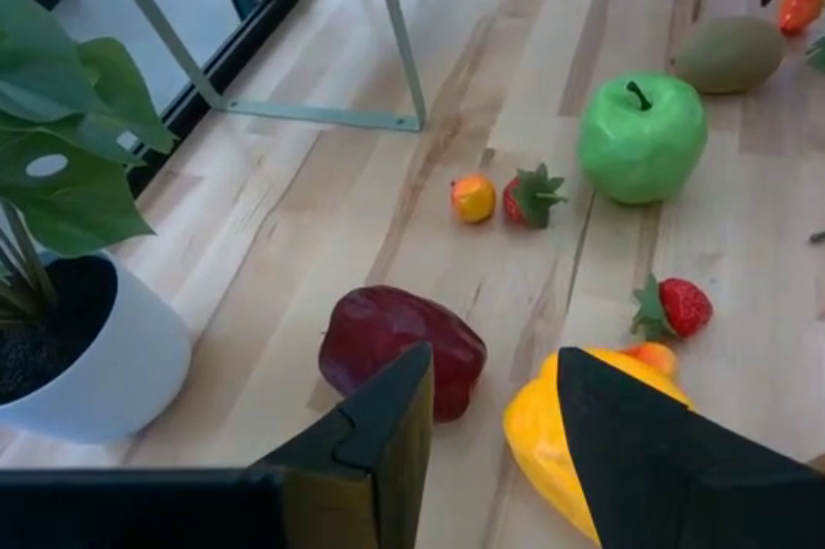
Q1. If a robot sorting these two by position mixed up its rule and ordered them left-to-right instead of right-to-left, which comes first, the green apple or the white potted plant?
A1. The white potted plant

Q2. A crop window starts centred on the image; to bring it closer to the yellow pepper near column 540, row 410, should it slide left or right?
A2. Right

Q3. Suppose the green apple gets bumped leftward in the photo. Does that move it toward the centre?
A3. Yes

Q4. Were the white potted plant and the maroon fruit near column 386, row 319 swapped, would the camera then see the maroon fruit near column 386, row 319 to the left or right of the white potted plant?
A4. Left

